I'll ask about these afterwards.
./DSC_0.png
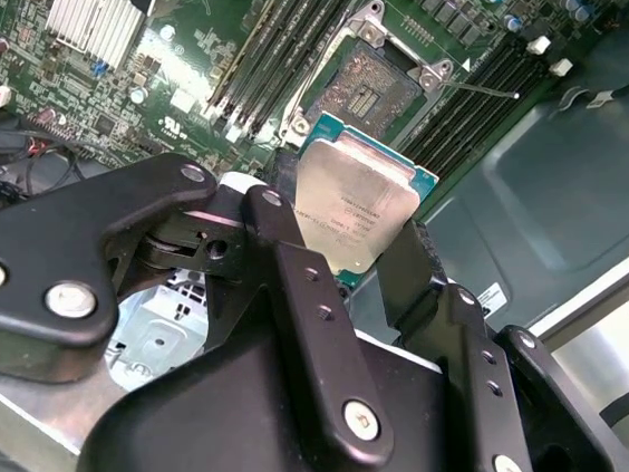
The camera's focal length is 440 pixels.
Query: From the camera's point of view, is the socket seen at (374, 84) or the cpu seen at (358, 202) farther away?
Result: The socket.
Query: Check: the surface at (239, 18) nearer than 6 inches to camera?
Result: No.
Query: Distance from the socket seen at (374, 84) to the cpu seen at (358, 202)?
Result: Around 6.2 inches.
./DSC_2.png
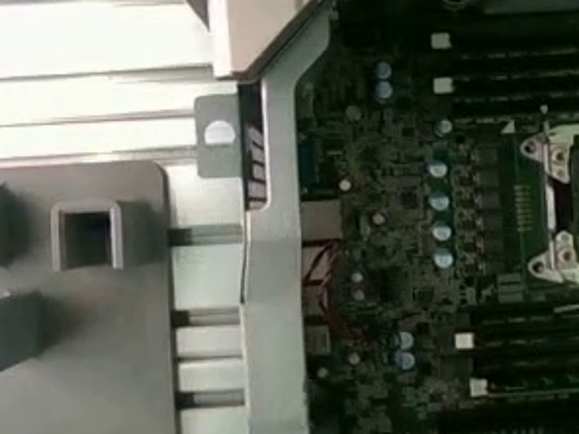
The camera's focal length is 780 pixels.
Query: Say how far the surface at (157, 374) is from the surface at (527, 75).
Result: Around 8.9 inches.
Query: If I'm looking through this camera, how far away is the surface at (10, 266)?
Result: Around 15.3 inches.
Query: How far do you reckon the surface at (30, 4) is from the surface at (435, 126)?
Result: Around 8.2 inches.
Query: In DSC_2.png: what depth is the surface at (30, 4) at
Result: Around 15.4 inches.
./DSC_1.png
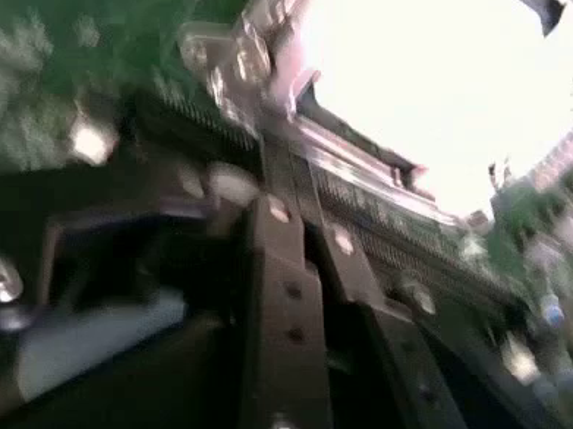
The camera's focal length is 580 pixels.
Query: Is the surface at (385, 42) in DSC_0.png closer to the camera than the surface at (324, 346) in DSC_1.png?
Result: No.
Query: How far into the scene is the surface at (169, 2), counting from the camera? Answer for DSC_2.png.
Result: Around 15.2 inches.
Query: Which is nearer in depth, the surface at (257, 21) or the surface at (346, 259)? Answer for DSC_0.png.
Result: The surface at (346, 259).
